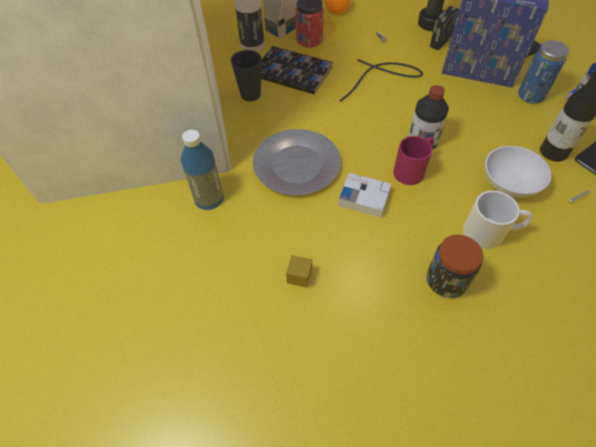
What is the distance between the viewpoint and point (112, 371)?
0.76 metres

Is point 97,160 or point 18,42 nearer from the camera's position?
point 18,42

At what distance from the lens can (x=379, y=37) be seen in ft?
4.10

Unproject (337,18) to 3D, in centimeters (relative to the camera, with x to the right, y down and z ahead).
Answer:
(11.2, -58.7, 131.6)

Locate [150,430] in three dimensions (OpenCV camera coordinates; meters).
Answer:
(-0.227, 0.318, 0.706)

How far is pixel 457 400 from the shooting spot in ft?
2.37

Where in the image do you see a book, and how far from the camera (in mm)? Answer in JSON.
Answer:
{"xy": [294, 69], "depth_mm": 1169}

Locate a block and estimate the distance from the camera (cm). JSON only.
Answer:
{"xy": [299, 271], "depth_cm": 81.3}

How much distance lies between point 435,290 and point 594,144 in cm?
53.8

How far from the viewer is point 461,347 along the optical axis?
770 mm

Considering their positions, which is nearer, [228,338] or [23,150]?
[228,338]

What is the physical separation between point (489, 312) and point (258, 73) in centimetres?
70.8

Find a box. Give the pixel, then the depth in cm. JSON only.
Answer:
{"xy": [494, 36], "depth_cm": 104.8}

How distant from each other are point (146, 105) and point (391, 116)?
1.839ft

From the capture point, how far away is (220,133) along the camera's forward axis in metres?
0.91

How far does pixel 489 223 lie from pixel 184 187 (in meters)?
0.61

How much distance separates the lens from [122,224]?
92.4cm

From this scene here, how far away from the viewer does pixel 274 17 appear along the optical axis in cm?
122.5

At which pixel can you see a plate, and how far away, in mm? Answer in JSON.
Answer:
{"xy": [296, 162], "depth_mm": 1004}

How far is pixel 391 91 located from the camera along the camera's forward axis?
3.722ft

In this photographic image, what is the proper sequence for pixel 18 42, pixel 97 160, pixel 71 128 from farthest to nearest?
1. pixel 97 160
2. pixel 71 128
3. pixel 18 42
